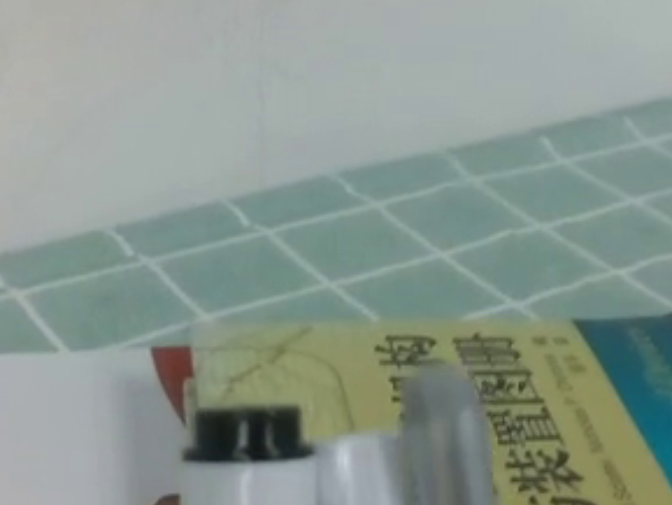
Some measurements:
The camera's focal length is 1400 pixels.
When the spot at (610, 152) and the spot at (31, 166) are compared by camera distance, the farther is the spot at (610, 152).
Between the spot at (412, 224) and the spot at (563, 420), the more distant from the lens is the spot at (412, 224).
The camera sees the spot at (49, 410) at a depth of 0.393 metres.
The camera is separated from the spot at (33, 171) by 0.474 metres.
Judging by eye, the spot at (438, 301) is 0.460 metres from the camera.
A string stretched from the spot at (31, 166) to the spot at (438, 301) would measure 0.143 metres.
